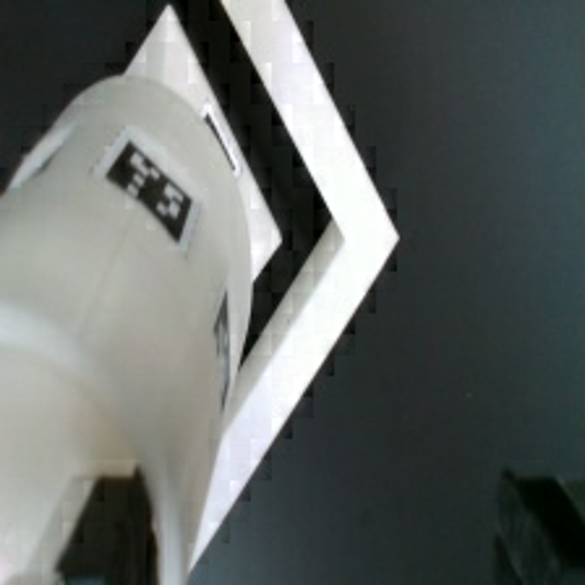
What distance separates the point at (87, 178) from the camera?
Answer:
9.4cm
What distance separates the point at (390, 426) from the camera?
Answer:
26.6cm
What distance separates the point at (241, 369) from the camera?
Answer:
23.6cm
What distance separates the point at (134, 293) from the camera?
Answer:
8.4cm
What distance separates the point at (340, 215) from the camera?
Answer:
20.9cm
